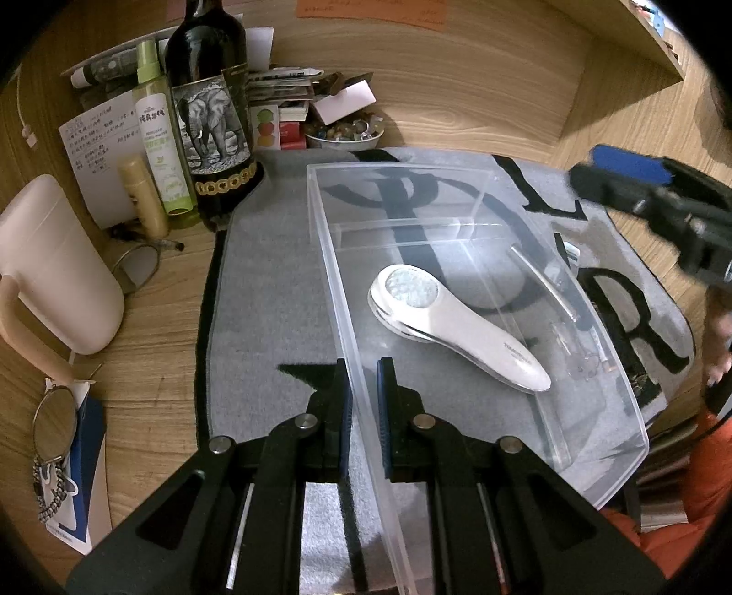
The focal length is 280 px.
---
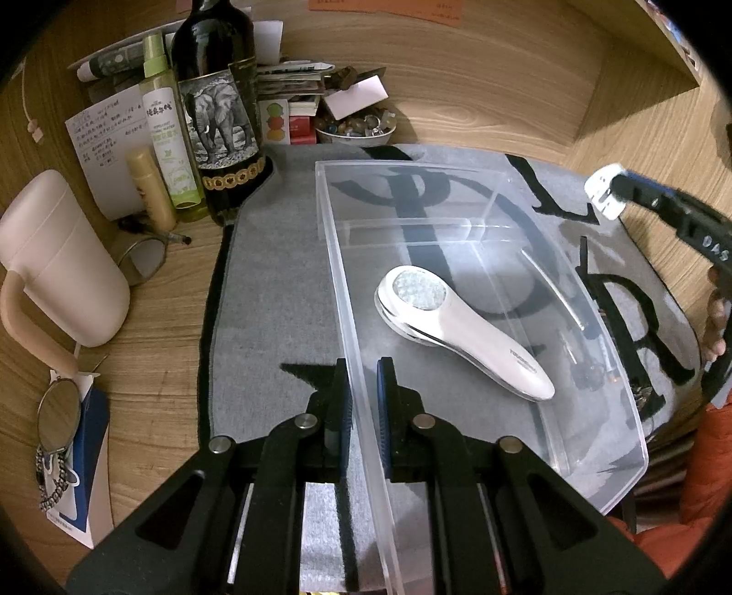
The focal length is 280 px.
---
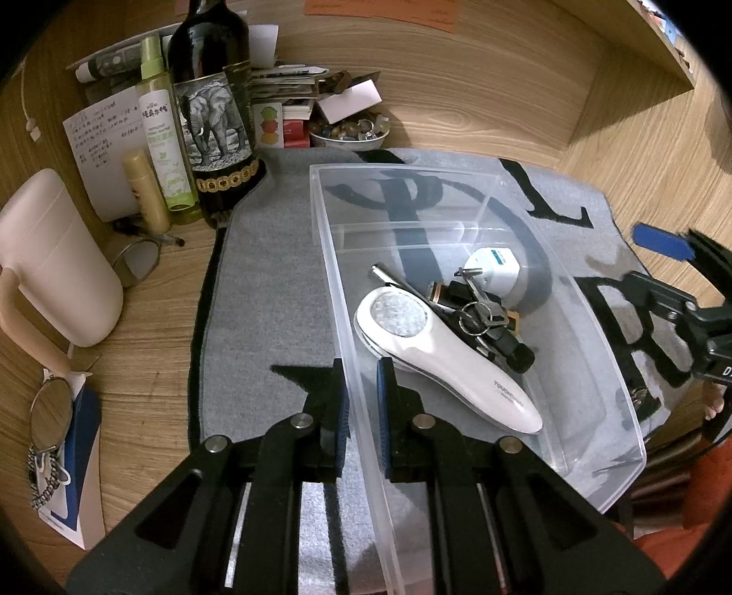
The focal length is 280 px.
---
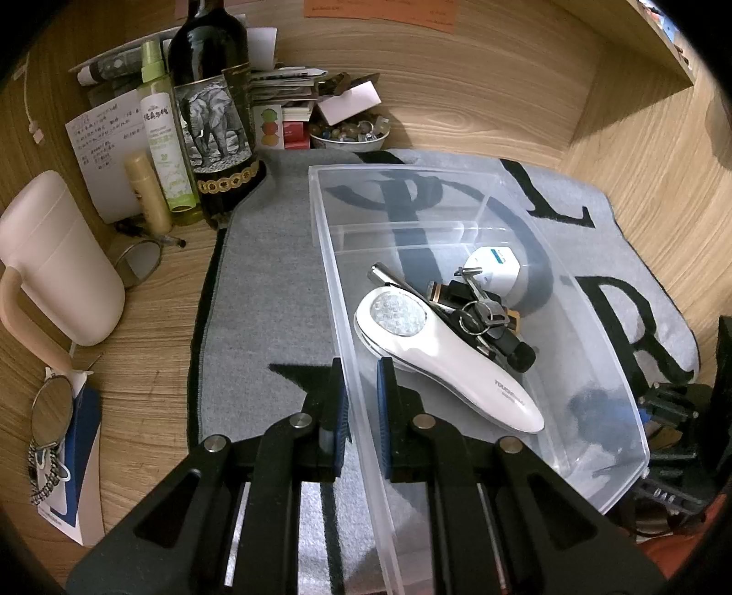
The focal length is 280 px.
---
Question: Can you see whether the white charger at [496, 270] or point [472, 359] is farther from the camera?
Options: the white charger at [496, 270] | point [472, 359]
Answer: the white charger at [496, 270]

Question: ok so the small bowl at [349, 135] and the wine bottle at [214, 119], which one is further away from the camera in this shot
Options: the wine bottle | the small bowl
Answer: the small bowl

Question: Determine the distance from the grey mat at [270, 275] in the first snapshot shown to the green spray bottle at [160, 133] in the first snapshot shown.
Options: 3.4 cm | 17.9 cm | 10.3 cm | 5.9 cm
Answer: 17.9 cm

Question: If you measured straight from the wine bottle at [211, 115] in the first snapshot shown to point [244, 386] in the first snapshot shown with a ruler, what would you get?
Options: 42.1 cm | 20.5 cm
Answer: 20.5 cm

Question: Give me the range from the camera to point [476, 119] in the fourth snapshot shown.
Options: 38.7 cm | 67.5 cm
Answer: 38.7 cm

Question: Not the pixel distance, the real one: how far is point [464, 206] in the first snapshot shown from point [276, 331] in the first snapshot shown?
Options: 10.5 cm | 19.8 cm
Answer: 19.8 cm

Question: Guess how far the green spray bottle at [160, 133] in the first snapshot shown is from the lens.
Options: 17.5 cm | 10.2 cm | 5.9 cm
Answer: 17.5 cm

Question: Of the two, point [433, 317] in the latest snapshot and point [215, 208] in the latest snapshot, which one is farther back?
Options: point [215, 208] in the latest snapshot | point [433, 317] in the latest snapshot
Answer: point [215, 208] in the latest snapshot

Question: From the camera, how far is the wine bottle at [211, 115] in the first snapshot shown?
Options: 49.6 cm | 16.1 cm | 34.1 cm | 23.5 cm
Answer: 16.1 cm

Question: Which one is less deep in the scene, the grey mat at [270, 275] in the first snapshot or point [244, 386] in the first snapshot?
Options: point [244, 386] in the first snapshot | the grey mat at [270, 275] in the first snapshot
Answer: point [244, 386] in the first snapshot

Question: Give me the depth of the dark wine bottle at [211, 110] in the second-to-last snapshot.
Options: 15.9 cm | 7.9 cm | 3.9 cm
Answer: 15.9 cm

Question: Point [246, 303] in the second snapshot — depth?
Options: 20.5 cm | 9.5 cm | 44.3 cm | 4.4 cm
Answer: 20.5 cm

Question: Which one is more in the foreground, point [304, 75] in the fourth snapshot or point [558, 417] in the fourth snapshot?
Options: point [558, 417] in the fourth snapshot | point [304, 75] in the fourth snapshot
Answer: point [558, 417] in the fourth snapshot

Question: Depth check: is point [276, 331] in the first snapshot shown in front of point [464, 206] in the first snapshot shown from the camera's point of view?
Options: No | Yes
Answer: Yes

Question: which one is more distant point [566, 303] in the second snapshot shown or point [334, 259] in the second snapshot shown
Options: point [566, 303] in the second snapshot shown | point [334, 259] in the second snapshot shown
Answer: point [566, 303] in the second snapshot shown

